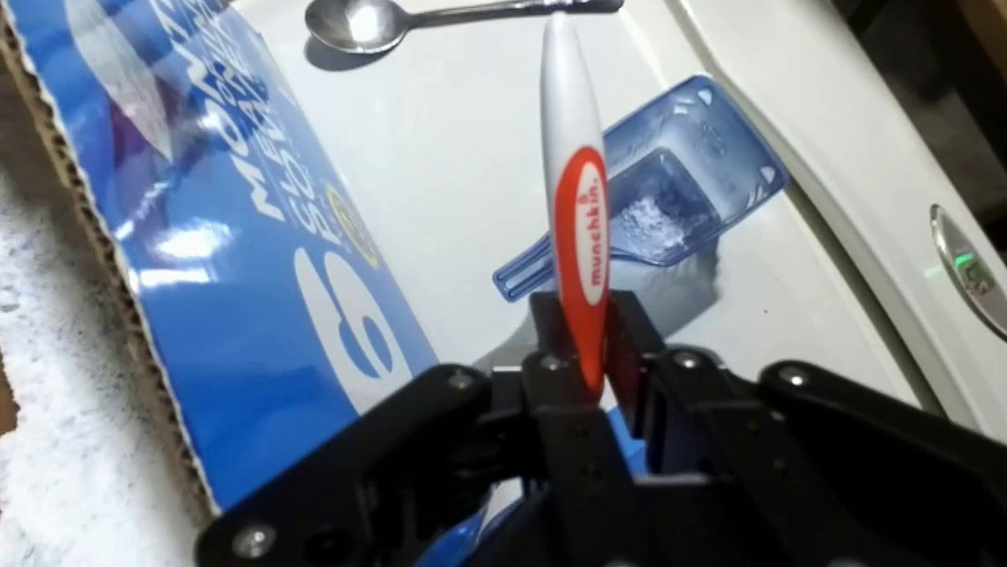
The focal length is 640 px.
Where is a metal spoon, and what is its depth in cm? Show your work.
Position in the image: (357, 21)
Edges: (306, 24), (616, 10)
Size in pixels = sqrt((616 - 306)^2 + (24 - 10)^2) = 310 px
Actual size: about 17.6 cm
Distance = focal length * actual size / size in pixels = 640 * 17.6 / 310 = 36.3 cm
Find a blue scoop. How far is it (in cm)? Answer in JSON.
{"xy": [693, 164], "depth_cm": 32.8}
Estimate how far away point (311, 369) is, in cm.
17.2
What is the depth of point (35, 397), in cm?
27.3
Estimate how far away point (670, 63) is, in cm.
36.1
